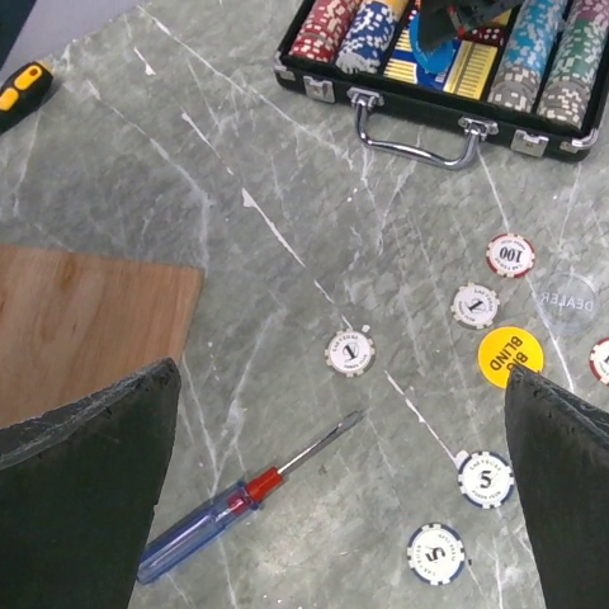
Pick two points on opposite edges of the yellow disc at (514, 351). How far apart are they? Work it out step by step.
Actual span ~ 5.0 cm
Opposite edges: (479, 367), (537, 341)
Span in pixels = sqrt((537 - 479)**2 + (367 - 341)**2) = 64 px
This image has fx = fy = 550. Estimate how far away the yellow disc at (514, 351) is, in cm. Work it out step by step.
Depth = focal length * actual span / span in pixels = 550 * 5.0 / 64 = 43.0 cm
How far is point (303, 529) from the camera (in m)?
0.397
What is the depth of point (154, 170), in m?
0.514
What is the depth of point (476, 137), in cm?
47.5
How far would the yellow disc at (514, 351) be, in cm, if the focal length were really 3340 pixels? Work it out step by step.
Depth = focal length * actual span / span in pixels = 3340 * 5.0 / 64 = 260.9 cm
